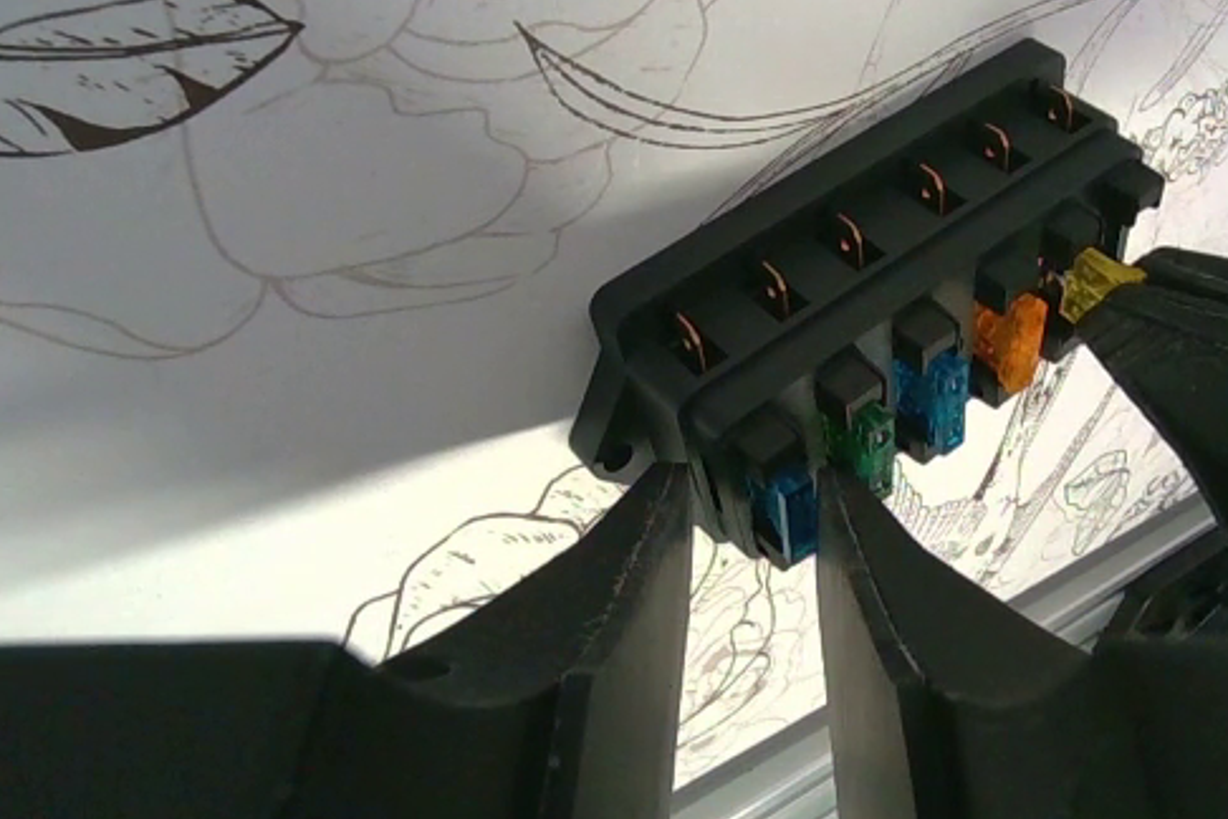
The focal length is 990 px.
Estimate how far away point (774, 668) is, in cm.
25.3
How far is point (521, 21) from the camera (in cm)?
11.2
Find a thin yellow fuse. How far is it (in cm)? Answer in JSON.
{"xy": [1095, 274], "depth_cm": 16.3}
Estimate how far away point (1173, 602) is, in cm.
46.2
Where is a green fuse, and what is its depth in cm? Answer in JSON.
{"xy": [865, 448], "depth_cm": 14.9}
